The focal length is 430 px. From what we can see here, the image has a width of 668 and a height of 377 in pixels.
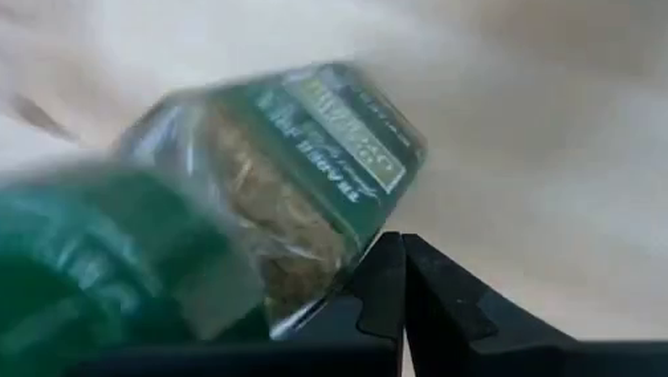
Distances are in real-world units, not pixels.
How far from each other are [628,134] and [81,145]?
0.213m

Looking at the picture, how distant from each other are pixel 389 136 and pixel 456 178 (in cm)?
3.3

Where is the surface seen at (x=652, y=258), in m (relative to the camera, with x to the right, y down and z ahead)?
(0.103, 0.023, 0.132)

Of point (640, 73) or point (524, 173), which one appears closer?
point (640, 73)

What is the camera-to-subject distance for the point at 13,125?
0.207 m

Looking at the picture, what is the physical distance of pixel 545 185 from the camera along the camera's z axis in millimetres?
135

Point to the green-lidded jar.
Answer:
(207, 228)

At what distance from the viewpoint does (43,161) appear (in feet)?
0.689

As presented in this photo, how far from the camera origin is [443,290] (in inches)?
2.85

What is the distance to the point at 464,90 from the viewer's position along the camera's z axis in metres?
0.132

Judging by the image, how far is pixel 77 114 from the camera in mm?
191

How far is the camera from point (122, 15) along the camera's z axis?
0.536 ft

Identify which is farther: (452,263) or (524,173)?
(524,173)

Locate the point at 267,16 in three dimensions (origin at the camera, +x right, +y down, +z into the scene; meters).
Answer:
(-0.022, -0.058, 0.144)

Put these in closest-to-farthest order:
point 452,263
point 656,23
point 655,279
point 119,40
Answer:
point 452,263, point 656,23, point 655,279, point 119,40

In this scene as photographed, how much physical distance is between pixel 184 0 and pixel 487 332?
0.147m

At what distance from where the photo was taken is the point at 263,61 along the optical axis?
0.152 metres

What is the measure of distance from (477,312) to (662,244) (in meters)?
0.105
